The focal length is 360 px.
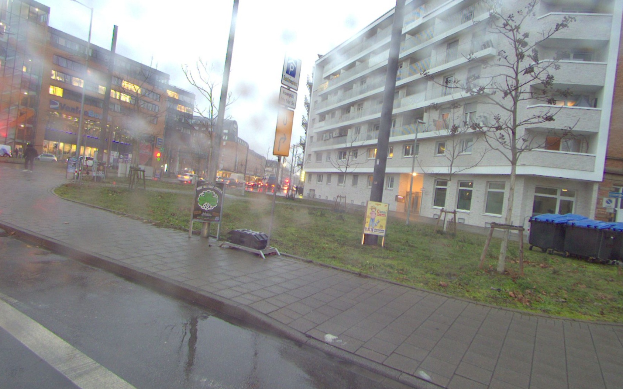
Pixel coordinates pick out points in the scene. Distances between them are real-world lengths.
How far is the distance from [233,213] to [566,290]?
10500 mm

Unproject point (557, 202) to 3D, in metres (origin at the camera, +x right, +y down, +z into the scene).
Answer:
(16.40, 0.53, 24.08)

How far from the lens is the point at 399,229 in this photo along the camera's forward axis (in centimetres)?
1642

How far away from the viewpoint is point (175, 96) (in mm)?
17370

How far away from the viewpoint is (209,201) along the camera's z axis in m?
8.26

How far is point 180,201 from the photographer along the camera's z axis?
16583 millimetres

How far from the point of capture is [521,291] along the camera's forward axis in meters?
6.64

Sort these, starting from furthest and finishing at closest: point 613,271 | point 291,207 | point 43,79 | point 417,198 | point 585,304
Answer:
point 43,79 > point 417,198 > point 291,207 > point 613,271 > point 585,304

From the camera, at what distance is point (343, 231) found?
1279 cm

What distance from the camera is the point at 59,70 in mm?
78859

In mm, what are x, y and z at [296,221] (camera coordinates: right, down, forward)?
(-589, 1025, 14350)

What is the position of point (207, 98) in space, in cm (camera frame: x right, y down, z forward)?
(-356, -317, 1259)

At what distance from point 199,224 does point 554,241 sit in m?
12.7

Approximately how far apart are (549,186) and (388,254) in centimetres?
2062

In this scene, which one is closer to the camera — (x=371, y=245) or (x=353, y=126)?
(x=371, y=245)

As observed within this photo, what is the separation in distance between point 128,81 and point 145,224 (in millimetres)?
10722

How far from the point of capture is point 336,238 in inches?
433

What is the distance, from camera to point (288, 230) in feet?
37.6

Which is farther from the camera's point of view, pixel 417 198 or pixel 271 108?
pixel 417 198

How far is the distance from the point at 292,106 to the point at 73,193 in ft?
36.5

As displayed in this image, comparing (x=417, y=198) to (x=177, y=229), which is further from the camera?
(x=417, y=198)

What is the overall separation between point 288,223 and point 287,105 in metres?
7.05

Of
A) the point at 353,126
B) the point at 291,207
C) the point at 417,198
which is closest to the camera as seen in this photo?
the point at 291,207
